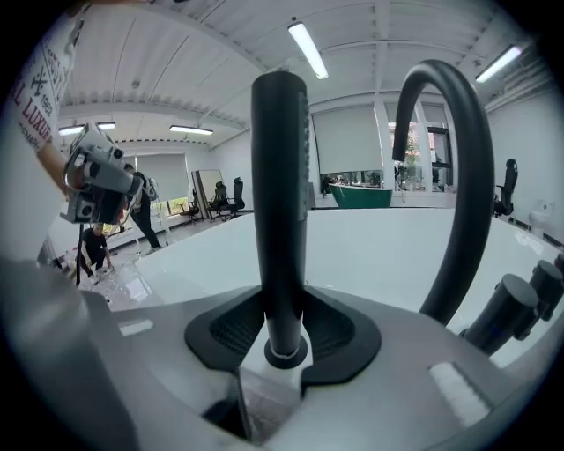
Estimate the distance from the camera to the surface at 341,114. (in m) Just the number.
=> 2.54
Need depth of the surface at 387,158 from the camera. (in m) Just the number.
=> 2.34
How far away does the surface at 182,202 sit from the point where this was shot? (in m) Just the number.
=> 3.93
